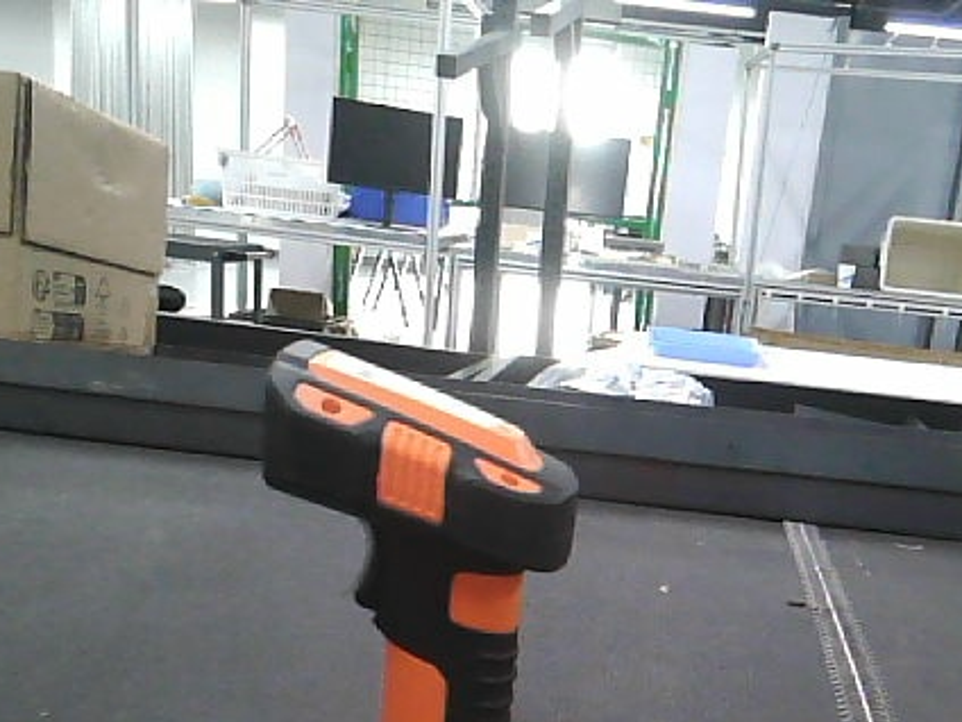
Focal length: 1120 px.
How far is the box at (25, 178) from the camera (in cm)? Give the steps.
Real size ≈ 21.1 cm
Endpoints: (10, 337), (35, 81)
Size in the image = √((35 - 10)² + (337 - 81)²) = 257 px
Distance from the camera = focal length · real size / size in the image = 1120 · 21.1 / 257 = 92.0 cm
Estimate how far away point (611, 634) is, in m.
0.64
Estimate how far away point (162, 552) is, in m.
0.70
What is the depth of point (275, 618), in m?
0.61
